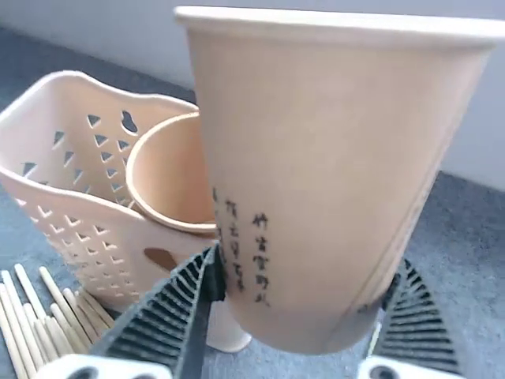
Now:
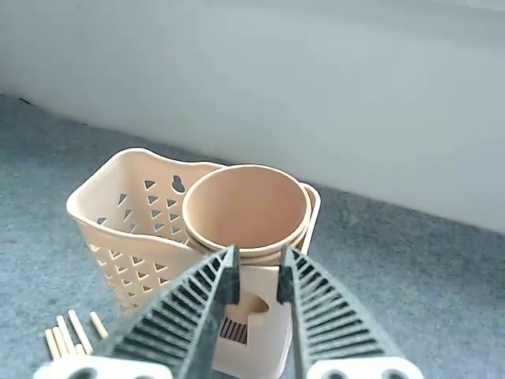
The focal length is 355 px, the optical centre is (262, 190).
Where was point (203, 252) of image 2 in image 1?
[154, 216]
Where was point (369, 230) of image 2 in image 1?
hidden
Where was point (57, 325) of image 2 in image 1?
[2, 282]
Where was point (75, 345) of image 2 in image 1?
[23, 304]
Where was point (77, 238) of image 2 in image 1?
hidden
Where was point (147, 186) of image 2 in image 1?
[92, 123]
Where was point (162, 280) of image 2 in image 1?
[107, 244]
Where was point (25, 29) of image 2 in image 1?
out of view
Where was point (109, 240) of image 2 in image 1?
[32, 195]
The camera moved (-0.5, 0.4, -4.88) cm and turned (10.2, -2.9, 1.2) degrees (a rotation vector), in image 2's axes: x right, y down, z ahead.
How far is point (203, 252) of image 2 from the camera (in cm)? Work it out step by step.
Same point in image 1: (154, 216)
Lens distortion: small
With the camera's turn undone = (154, 216) rotated by (-10.2, 2.9, -1.2) degrees = (172, 282)
Parallax in x = 172 - 203 = -31 px
Pixels from centre = 172 - 262 = -90 px
Depth = (focal length × move right - pixels from centre × move ahead) / parallax = (355 × (-0.5) - (-90) × (-4.88)) / (-31) = (-177.5 - 439.2) / (-31) = -616.7 / (-31) = 19.9 cm
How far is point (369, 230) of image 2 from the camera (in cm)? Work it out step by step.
Same point in image 1: hidden, so can't triangulate
Estimated depth ≈ 42.6 cm
